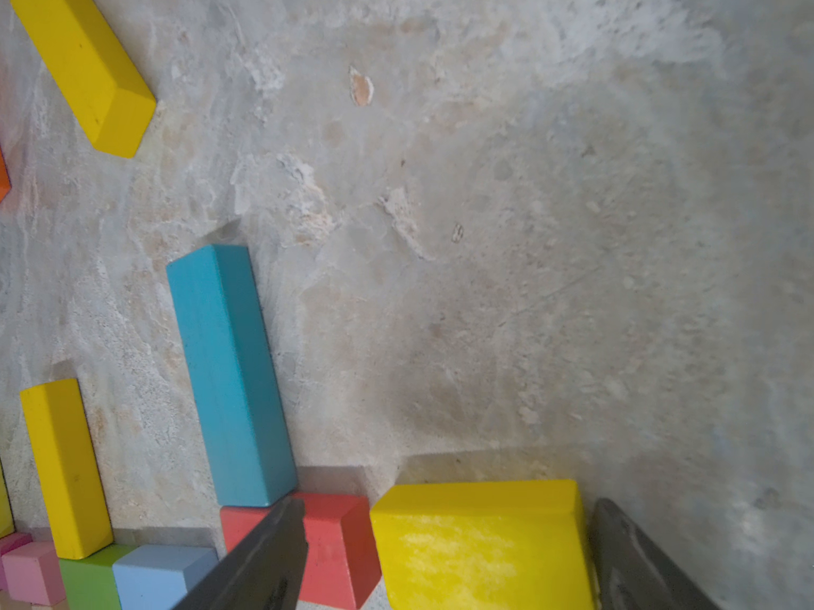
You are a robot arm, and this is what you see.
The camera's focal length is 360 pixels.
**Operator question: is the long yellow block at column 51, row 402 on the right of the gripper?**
No

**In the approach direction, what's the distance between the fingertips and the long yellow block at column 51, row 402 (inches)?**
3.4 inches

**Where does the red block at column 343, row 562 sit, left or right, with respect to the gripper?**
Left

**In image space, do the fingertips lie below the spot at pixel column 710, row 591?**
No

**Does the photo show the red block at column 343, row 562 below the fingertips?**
Yes

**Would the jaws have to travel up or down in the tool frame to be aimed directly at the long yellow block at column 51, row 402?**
Down

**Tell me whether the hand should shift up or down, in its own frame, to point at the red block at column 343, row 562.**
Down

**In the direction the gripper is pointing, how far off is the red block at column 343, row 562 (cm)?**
0.7 centimeters

